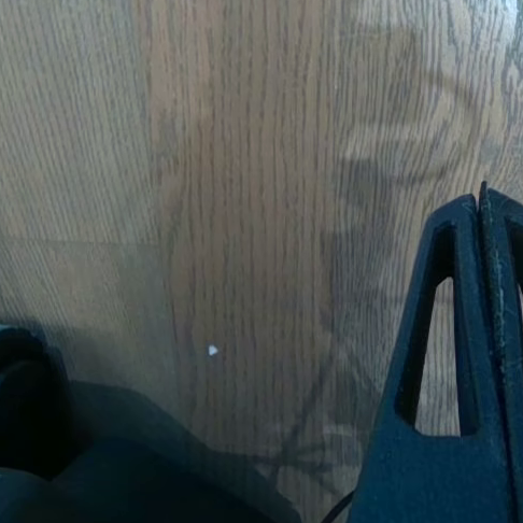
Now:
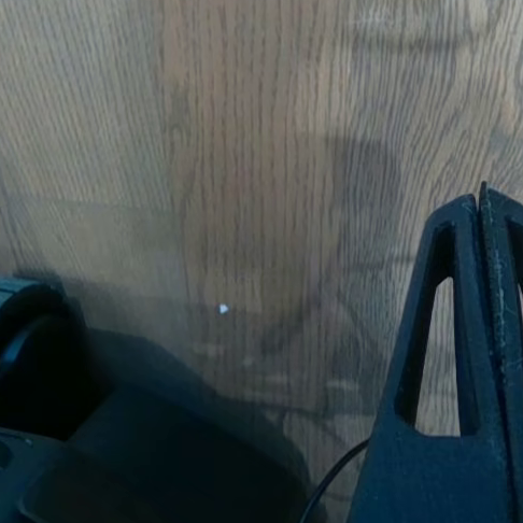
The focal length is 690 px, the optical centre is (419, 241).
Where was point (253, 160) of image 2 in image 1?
[241, 186]
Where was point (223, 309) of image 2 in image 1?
[212, 350]
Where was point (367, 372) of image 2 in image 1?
[365, 414]
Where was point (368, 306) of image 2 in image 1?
[364, 339]
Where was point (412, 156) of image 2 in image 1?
[403, 173]
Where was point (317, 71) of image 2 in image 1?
[305, 90]
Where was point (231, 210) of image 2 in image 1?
[220, 240]
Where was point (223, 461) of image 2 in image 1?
[212, 513]
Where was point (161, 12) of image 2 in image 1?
[149, 38]
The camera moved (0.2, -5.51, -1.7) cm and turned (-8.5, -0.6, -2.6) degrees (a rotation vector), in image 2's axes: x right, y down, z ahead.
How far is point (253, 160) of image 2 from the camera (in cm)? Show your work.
Same point in image 1: (241, 186)
Lens distortion: small
With the camera's turn undone = (241, 186) rotated by (8.5, 0.6, 2.6) degrees = (250, 73)
Parallax in y = 73 - 160 = -87 px
Pixels from centre = 73 - 241 = -168 px
Depth = (focal length · move down - pixels from centre · move ahead) / parallax = (690 · (-5.51) - (-168) · (-1.7)) / (-87) = (-3801.9 - 285.6) / (-87) = -4087.5 / (-87) = 47.0 cm
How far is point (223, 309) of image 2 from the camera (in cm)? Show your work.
Same point in image 1: (212, 350)
Lens distortion: small
With the camera's turn undone = (212, 350) rotated by (8.5, 0.6, 2.6) degrees = (220, 237)
Parallax in y = 237 - 309 = -72 px
Pixels from centre = 237 - 241 = -4 px
Depth = (focal length · move down - pixels from centre · move ahead) / parallax = (690 · (-5.51) - (-4) · (-1.7)) / (-72) = (-3801.9 - 6.8) / (-72) = -3808.7 / (-72) = 52.9 cm
